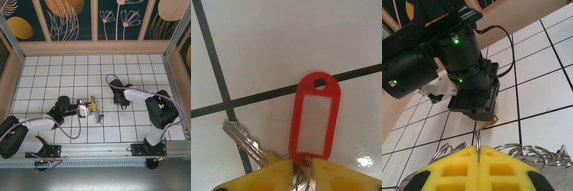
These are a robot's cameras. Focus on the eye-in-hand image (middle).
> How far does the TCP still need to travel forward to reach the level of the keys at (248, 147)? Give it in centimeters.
0.8 centimetres ahead.
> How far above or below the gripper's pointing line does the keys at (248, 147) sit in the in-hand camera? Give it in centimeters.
Offset is 0.7 centimetres up.
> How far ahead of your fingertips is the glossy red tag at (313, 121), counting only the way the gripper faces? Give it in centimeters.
1.4 centimetres forward.
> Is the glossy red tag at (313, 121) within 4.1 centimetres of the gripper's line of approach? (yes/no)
Yes
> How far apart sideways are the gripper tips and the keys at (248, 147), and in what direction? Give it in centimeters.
Approximately 2.8 centimetres left.
